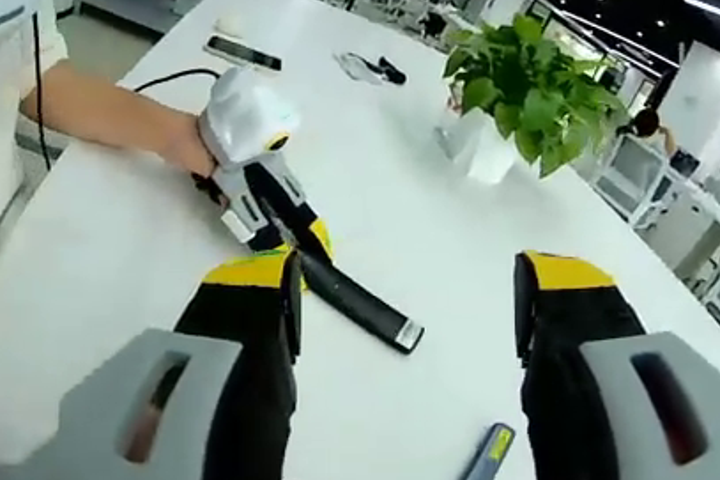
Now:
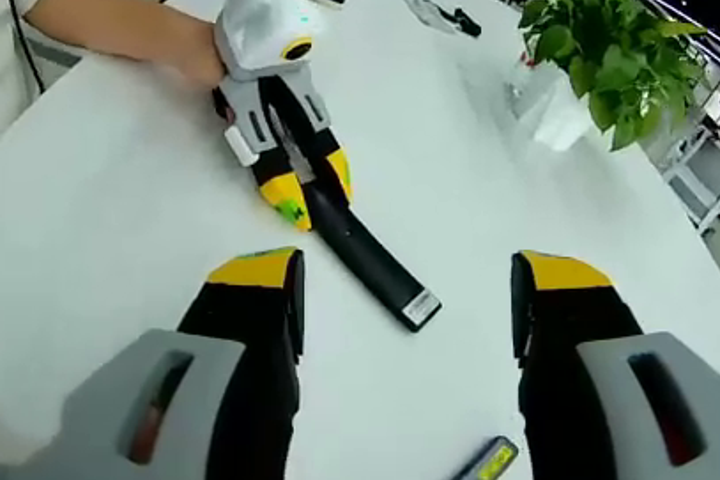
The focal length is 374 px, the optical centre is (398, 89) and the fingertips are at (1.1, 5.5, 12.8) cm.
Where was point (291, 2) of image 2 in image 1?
[270, 103]
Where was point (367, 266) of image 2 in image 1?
[356, 308]
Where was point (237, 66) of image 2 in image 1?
[228, 159]
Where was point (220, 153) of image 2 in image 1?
[207, 226]
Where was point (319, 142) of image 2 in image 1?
[300, 215]
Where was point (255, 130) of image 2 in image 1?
[249, 211]
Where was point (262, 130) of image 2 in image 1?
[254, 211]
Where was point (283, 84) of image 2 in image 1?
[264, 168]
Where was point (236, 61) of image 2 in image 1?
[225, 154]
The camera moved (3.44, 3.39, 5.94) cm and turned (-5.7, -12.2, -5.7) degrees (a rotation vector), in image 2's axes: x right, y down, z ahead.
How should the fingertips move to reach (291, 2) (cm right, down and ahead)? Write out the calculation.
Same point in image 1: (270, 103)
Lens distortion: small
Without the rotation = (270, 103) rotated by (5.7, 12.2, 5.7) degrees = (355, 58)
Parallax in x = 355 - 291 = 64 px
Pixels from centre = 355 - 398 = -43 px
Depth = (focal length × move right - pixels from centre × move ahead) / parallax = (374 × 3.44 - (-43) × 5.94) / 64 = (1286.56 - (-255.42)) / 64 = 1541.98 / 64 = 24.1 cm
Right of the camera ≈ -7.3 cm
Down from the camera ≈ -5.9 cm
Offset = (right, down, depth) - fingertips = (-7.3, -5.9, 24.1) - (1.1, 5.5, 12.8) = (-8.4, -11.4, 11.3) cm
Is that point where the fingertips would close? no
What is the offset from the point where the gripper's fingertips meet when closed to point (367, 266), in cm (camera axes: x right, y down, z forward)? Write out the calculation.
Same point in image 1: (356, 308)
Lens distortion: too large to triangulate
Depth by eye ≈ 25.5 cm
Right of the camera ≈ -2.3 cm
Down from the camera ≈ 13.1 cm
Offset = (right, down, depth) - fingertips = (-2.3, 13.1, 25.5) - (1.1, 5.5, 12.8) = (-3.4, 7.6, 12.7) cm
Is that point where the fingertips would close? no
